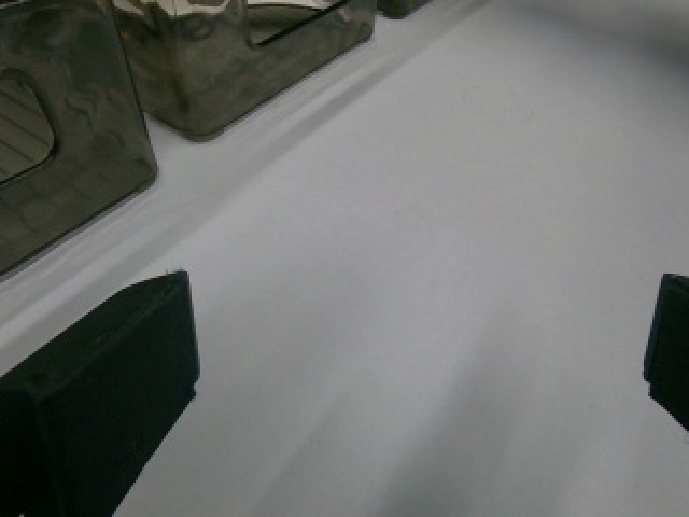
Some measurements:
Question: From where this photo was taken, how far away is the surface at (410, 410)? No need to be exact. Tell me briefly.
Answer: The estimated depth of the surface at (410, 410) from the camera is 14 cm.

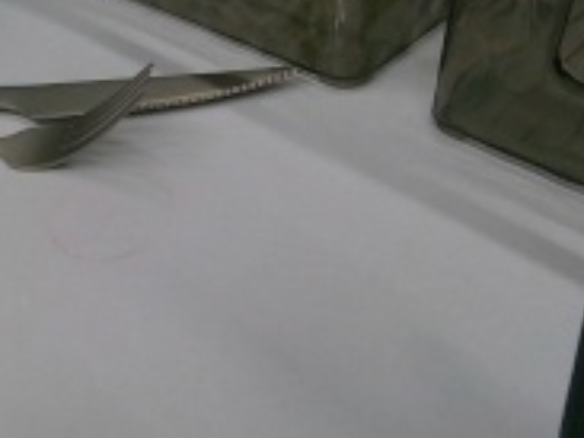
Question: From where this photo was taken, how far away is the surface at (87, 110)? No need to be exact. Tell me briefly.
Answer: The estimated depth of the surface at (87, 110) from the camera is 24 cm.

